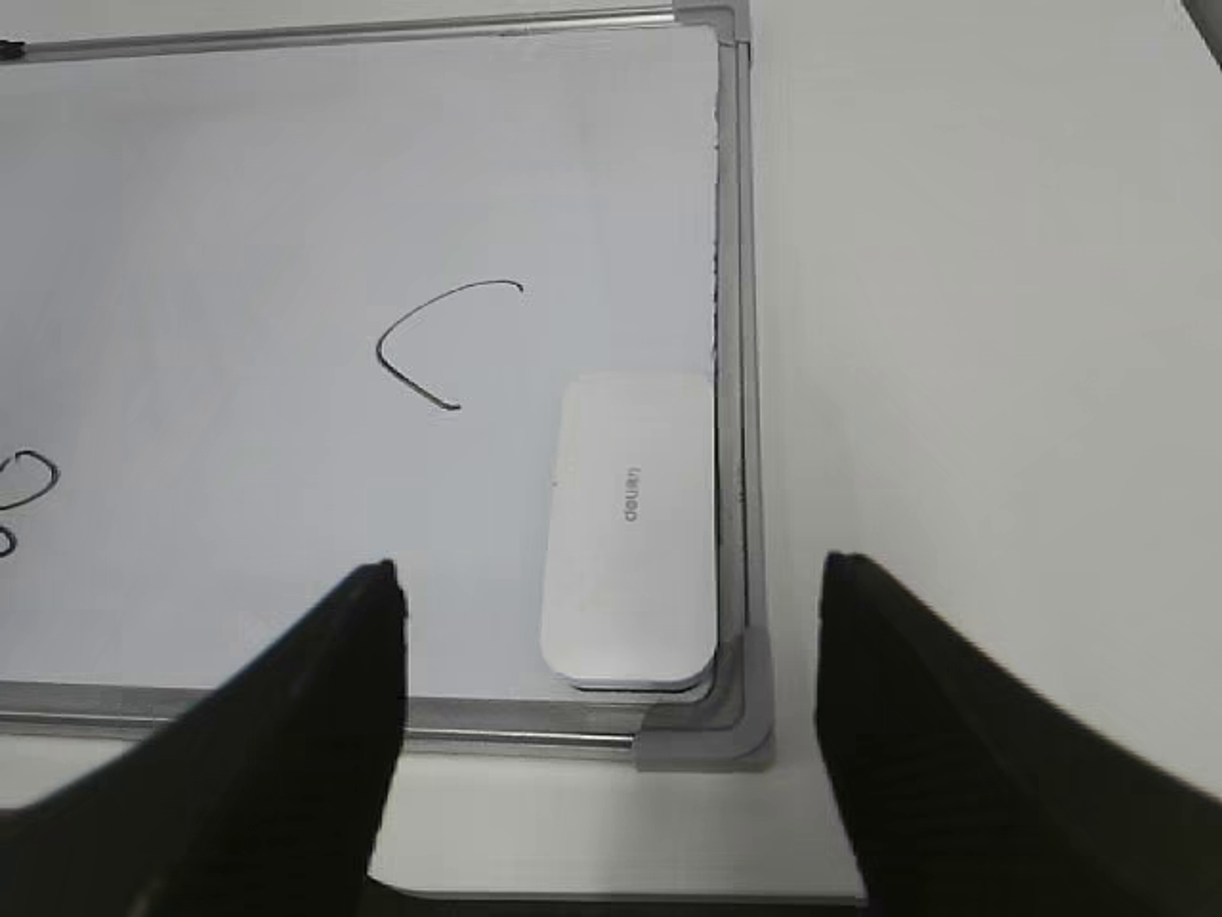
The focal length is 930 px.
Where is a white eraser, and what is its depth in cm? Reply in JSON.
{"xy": [631, 581], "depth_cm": 35.0}
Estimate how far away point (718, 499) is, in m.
0.37
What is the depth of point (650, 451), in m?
0.39
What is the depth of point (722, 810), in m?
0.32
